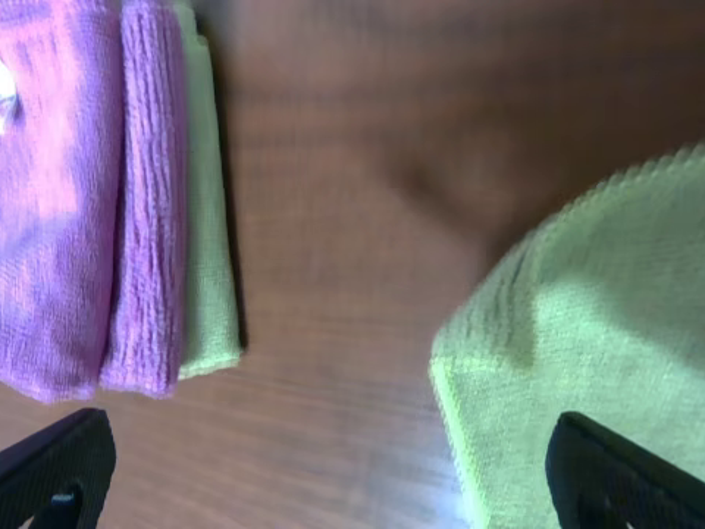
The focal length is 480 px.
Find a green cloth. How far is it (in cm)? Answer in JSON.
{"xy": [212, 337], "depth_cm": 19.7}
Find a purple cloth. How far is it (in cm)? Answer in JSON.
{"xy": [6, 303], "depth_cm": 18.1}
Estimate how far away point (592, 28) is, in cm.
12.8
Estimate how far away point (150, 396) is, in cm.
24.2
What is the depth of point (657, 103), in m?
0.120
